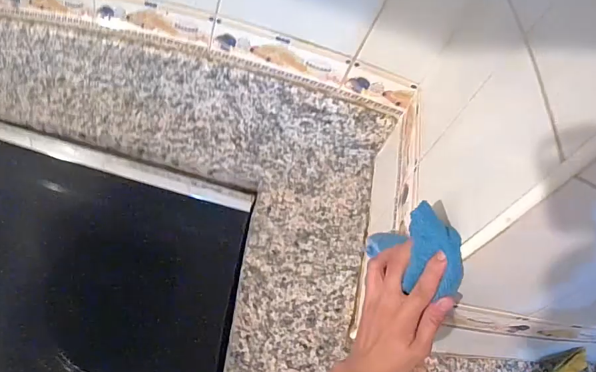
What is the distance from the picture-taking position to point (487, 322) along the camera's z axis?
40.5 cm

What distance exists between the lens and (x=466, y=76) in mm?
458

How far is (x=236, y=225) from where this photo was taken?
1.911 feet

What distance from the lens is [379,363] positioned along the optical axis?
33.8 centimetres

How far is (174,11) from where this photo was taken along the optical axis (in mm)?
526

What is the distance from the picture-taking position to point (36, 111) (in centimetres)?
57.2

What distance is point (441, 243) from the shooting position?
1.015ft

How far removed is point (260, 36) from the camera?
541 millimetres
